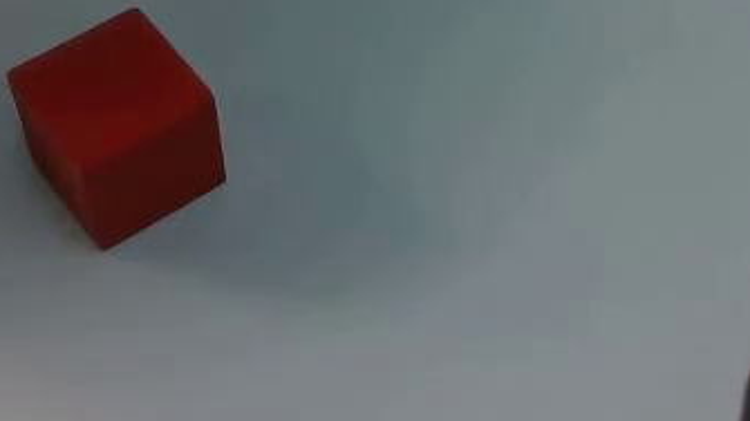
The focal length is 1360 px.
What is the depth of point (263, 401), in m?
0.41
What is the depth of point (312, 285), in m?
0.44
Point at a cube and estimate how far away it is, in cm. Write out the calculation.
Position in the image: (119, 124)
Opposite edges: (77, 37), (169, 216)
Apparent span = √((169 - 77)² + (216 - 37)²) = 201 px
Real span ≈ 6.7 cm
Distance = focal length × real span / apparent span = 1360 × 6.7 / 201 = 45.3 cm
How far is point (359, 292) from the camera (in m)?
0.44
